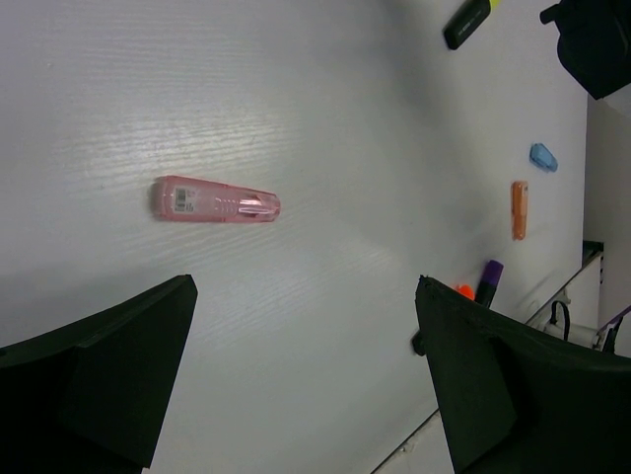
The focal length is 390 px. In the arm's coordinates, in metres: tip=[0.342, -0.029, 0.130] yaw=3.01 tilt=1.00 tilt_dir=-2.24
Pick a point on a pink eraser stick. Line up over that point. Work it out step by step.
Pink eraser stick: at (182, 199)
Where the gripper would land: (187, 257)
Offset right in the picture ~ -0.008 m
Offset up in the picture ~ 0.035 m
Picture right, in the arm's axes = (cos(yaw), sin(yaw)) = (cos(3.01), sin(3.01)) = (-0.991, 0.131)
Picture up, in the arm's axes = (-sin(yaw), cos(yaw)) = (-0.131, -0.991)
Move = offset right * picture right + offset up * picture up = -0.008 * (-0.991, 0.131) + 0.035 * (-0.131, -0.991) = (0.003, -0.036) m
Goal = tip + move = (0.342, -0.029) + (0.003, -0.036) = (0.345, -0.065) m
Distance to move = sqrt(0.003**2 + (-0.036)**2) = 0.036 m
Lined up before moving (within 0.02 m)? 0.036 >= 0.02, so no
